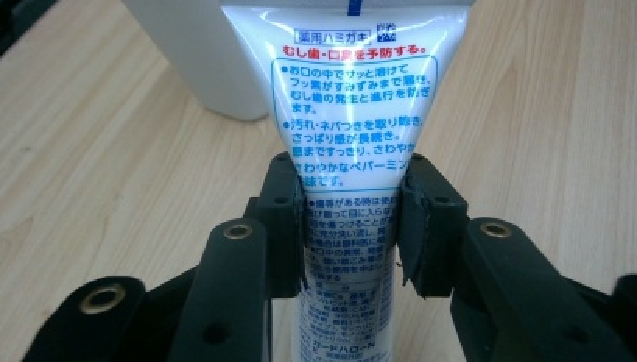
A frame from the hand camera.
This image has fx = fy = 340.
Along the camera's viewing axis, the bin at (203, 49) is eight inches out.
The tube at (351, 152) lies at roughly four inches from the camera.
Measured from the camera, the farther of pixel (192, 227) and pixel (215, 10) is pixel (192, 227).
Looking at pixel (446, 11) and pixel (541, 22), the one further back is pixel (541, 22).
